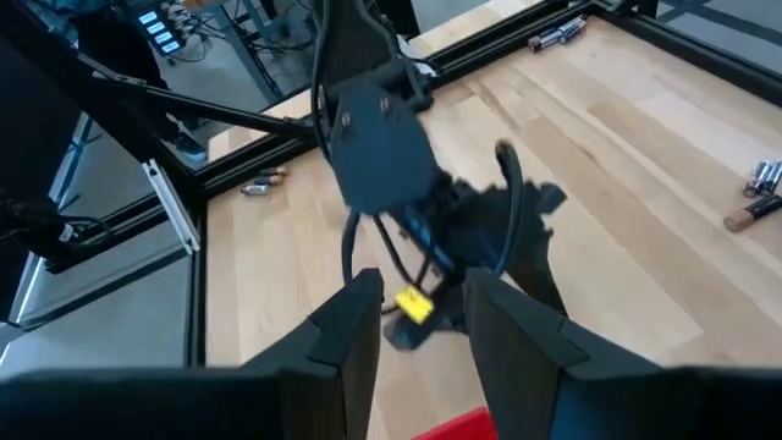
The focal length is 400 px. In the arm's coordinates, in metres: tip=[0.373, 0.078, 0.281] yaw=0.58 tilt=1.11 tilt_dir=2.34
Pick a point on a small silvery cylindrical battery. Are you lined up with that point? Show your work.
Small silvery cylindrical battery: at (753, 183)
Going straight down, the gripper lands: below the image
Offset right in the image ~ 0.260 m
Offset up in the image ~ 0.220 m
Image right, in the arm's axes = (cos(yaw), sin(yaw)) = (cos(0.58), sin(0.58)) = (0.836, 0.548)
Image up, in the arm's axes = (-sin(yaw), cos(yaw)) = (-0.548, 0.836)
Move = offset right * image right + offset up * image up = 0.260 * (0.836, 0.548) + 0.220 * (-0.548, 0.836) = (0.097, 0.326) m
Target = tip + move = (0.373, 0.078) + (0.097, 0.326) = (0.470, 0.404) m
Distance to move = sqrt(0.097**2 + 0.326**2) = 0.340 m
Lined up (within 0.02 m)? 0.340 >= 0.02, so no
